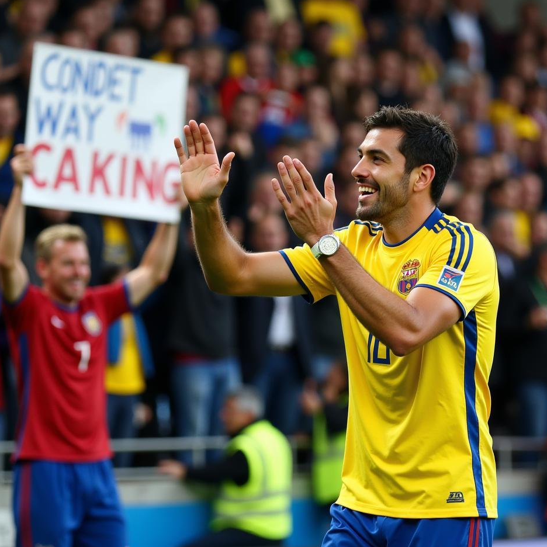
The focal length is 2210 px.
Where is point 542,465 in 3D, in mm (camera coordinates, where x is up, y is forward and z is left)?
(-1707, 19677, -2394)

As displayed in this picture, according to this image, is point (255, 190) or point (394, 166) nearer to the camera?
point (394, 166)

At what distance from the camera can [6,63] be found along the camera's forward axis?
18260 millimetres

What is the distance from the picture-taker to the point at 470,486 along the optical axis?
7602 millimetres

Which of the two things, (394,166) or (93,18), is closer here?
(394,166)

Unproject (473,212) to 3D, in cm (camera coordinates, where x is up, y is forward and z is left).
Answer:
(56, 2020, -183)

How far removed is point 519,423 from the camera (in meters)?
19.8

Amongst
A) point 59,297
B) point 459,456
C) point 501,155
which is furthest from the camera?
point 501,155

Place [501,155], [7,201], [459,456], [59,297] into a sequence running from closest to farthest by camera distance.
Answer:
[459,456], [59,297], [7,201], [501,155]

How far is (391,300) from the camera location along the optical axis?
6.98 meters

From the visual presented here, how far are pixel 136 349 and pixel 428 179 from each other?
26.6 ft

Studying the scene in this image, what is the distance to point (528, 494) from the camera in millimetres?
19333

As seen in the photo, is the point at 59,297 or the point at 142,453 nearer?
the point at 59,297

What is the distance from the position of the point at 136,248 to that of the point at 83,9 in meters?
3.25

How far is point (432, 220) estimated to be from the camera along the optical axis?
8.05 meters

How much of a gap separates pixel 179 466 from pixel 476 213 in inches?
230

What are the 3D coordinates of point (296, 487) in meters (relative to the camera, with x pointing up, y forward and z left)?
(-1.66, 17.15, -0.18)

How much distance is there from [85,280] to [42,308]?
42 cm

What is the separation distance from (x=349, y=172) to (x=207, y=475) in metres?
4.74

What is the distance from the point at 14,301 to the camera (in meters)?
11.6

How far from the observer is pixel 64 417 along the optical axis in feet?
37.4

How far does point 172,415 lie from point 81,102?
146 inches

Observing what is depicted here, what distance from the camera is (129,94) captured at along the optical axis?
14.0 meters
